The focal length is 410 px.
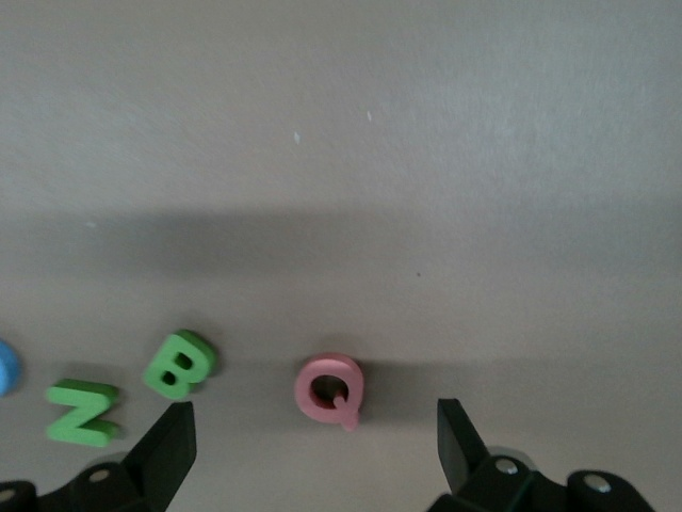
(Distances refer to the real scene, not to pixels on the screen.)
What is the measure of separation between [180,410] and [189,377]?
0.195 feet

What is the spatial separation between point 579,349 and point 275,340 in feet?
0.466

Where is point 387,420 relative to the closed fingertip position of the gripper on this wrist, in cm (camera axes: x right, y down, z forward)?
(3.2, 2.0, 3.8)

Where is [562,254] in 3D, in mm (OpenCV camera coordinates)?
(97, -1, 183)

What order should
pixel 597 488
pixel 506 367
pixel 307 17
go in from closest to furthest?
pixel 597 488, pixel 307 17, pixel 506 367

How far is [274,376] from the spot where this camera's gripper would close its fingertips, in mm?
44

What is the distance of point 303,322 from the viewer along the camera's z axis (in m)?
0.195

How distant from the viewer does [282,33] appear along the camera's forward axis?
0.571 feet

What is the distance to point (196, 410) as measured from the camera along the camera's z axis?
0.679 feet

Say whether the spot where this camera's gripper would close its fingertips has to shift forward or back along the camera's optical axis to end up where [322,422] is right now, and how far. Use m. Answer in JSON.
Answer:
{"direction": "forward", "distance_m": 0.040}

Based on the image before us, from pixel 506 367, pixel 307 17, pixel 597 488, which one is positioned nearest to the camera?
pixel 597 488

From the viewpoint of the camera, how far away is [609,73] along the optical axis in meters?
0.169

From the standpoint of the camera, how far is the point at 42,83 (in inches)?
7.23

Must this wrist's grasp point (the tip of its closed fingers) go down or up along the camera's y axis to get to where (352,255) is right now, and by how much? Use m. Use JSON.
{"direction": "up", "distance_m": 0.061}

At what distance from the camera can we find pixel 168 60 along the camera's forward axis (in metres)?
0.179

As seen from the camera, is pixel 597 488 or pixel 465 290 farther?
pixel 465 290

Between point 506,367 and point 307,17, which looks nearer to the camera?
point 307,17

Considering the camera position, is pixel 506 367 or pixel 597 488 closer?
pixel 597 488

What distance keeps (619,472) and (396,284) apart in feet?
0.470

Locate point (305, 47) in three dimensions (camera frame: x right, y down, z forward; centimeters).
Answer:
(-1.6, -8.9, 17.4)

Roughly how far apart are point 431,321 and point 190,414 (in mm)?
109

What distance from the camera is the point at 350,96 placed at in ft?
0.580

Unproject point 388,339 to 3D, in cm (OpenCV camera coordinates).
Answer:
(2.1, 3.9, 19.4)

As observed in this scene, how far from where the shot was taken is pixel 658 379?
190 millimetres

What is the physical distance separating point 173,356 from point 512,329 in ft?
0.522

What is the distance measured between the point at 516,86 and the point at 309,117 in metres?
0.088

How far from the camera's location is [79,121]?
18.5 centimetres
